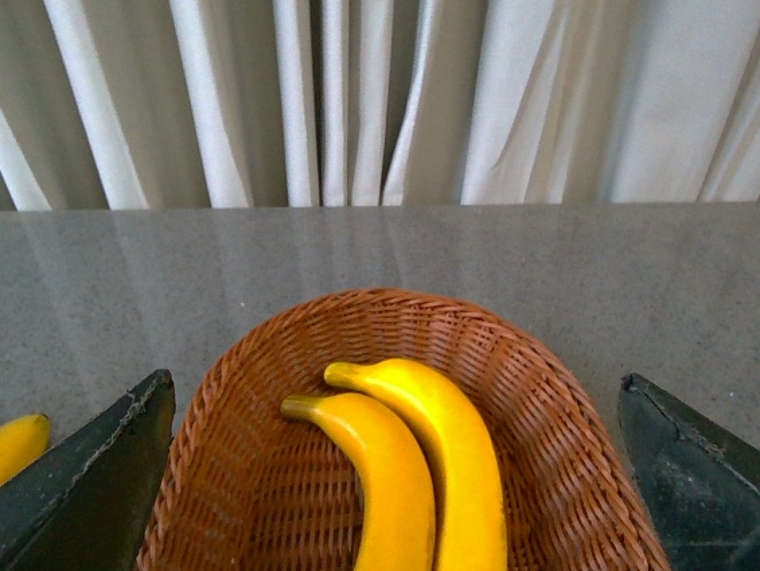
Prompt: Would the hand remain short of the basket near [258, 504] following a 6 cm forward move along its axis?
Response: Yes

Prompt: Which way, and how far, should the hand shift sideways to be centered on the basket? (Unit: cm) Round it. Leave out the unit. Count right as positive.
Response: -6

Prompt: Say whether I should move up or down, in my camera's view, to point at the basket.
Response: down

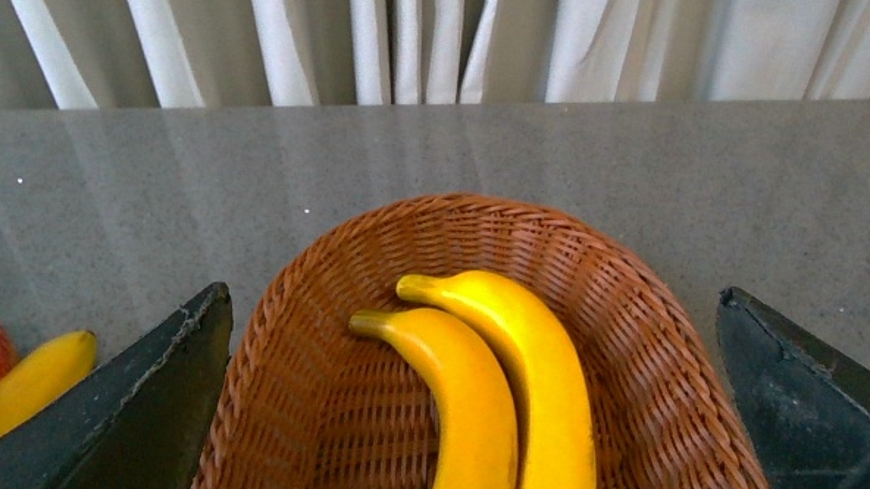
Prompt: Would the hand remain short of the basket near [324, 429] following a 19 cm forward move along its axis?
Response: No

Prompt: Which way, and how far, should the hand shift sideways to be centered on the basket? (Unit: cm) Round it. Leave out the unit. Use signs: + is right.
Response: -6

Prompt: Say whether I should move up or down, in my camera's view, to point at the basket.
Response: down

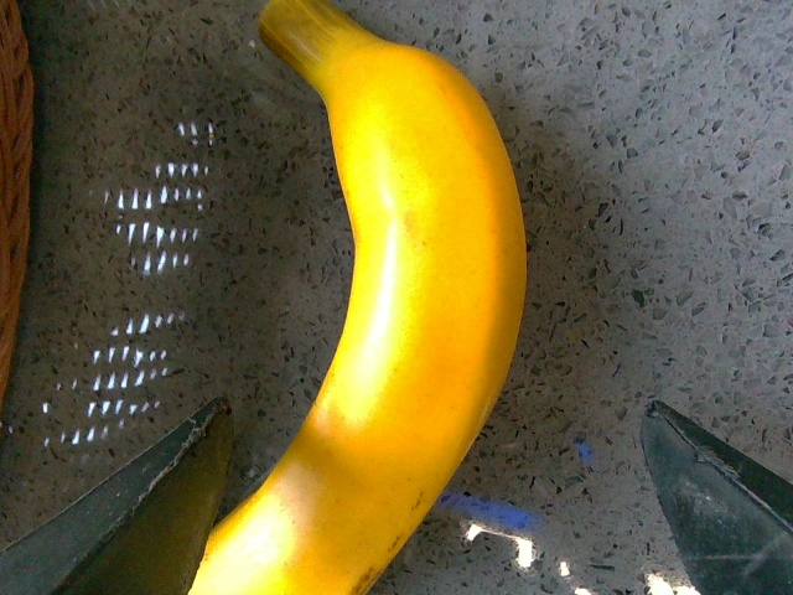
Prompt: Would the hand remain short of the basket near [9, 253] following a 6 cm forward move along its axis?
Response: No

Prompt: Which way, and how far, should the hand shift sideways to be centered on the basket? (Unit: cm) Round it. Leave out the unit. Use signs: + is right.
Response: -11

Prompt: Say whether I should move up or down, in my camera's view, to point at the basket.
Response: up

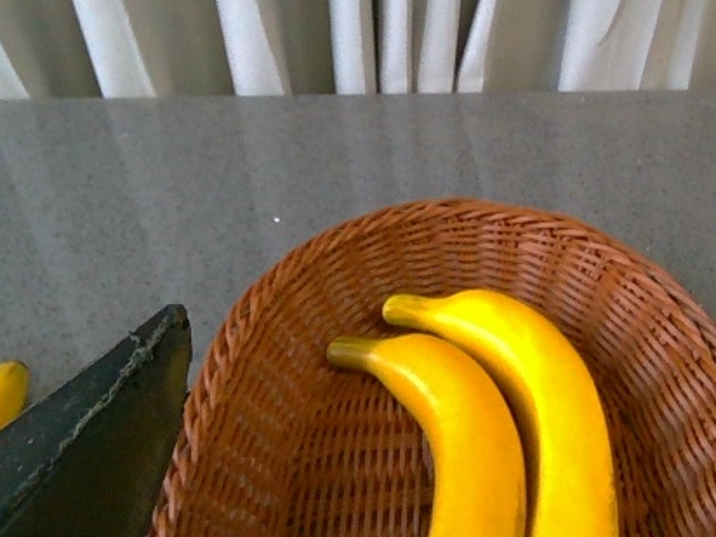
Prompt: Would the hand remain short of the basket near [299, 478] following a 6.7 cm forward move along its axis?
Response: Yes

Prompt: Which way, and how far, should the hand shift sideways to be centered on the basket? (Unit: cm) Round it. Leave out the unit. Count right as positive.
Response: -6

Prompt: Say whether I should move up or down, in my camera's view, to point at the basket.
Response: down

